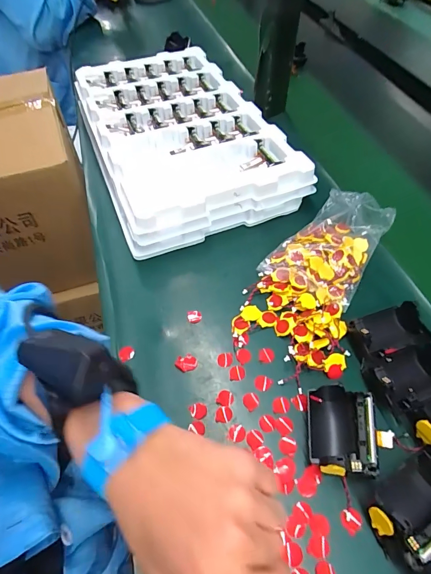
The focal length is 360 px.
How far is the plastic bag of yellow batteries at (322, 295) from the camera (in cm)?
42.9
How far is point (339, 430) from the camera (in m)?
0.303
